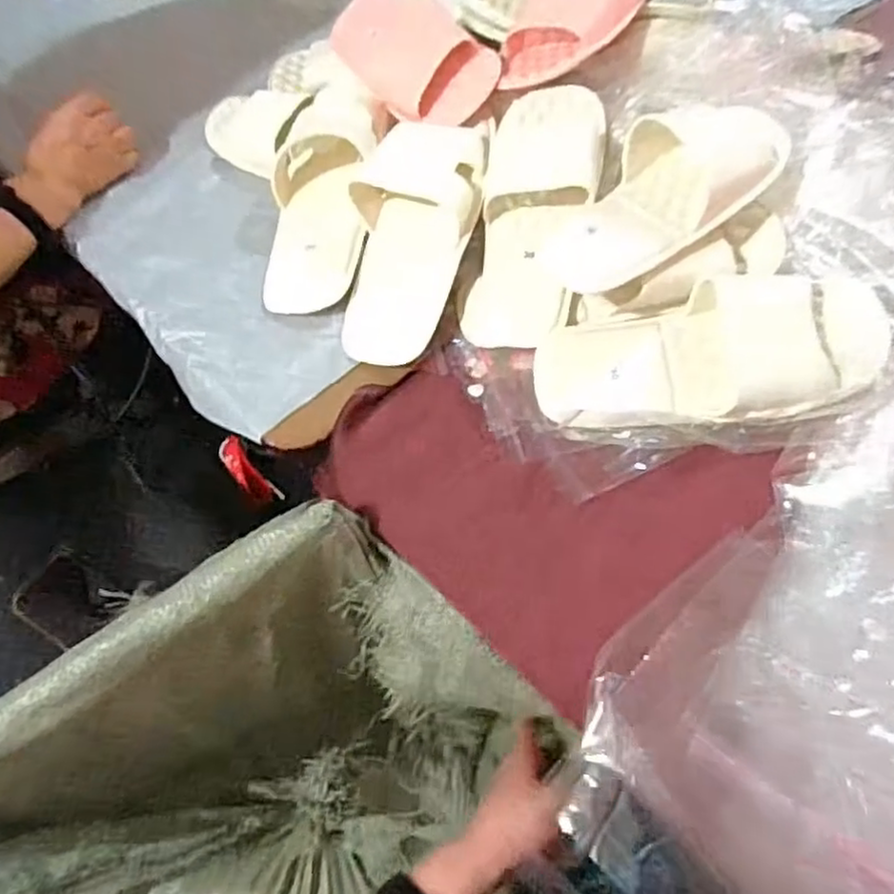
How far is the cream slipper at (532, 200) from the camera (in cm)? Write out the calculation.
Edge pixels: (558, 86), (513, 348)
Real size parallel to the image plane ≈ 23.7 cm
Size in the image = √((558 - 513)² + (348 - 86)²) = 266 px
Focal length ≈ 690 px
Distance = focal length × real size / size in the image = 690 × 23.7 / 266 = 61.5 cm
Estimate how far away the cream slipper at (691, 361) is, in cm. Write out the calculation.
Edge pixels: (533, 359), (891, 339)
Real size parallel to the image plane ≈ 28.5 cm
Size in the image = √((891 - 533)² + (359 - 339)²) = 359 px
Distance = focal length × real size / size in the image = 690 × 28.5 / 359 = 54.8 cm
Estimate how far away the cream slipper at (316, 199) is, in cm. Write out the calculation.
Edge pixels: (342, 84), (298, 314)
Real size parallel to the image plane ≈ 23.5 cm
Size in the image = √((342 - 298)² + (314 - 84)²) = 234 px
Distance = focal length × real size / size in the image = 690 × 23.5 / 234 = 69.3 cm
